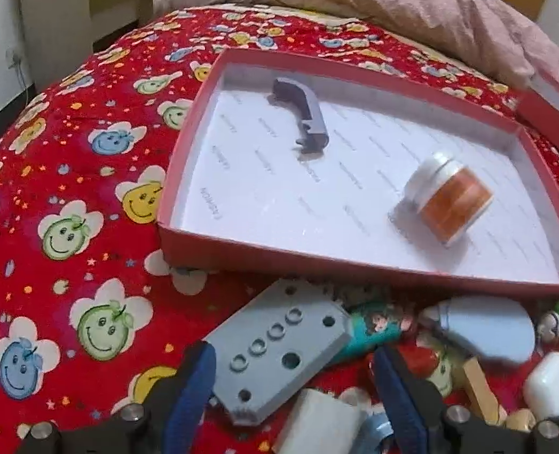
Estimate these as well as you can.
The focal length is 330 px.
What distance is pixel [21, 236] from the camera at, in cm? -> Approximately 14.4 cm.
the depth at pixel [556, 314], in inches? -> Approximately 5.9 in.
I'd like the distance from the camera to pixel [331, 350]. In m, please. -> Approximately 0.123 m.
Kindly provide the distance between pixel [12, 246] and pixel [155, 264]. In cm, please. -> Approximately 9.2 cm.
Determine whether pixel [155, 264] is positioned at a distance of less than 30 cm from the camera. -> Yes.
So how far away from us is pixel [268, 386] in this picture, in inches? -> Approximately 4.4 in.
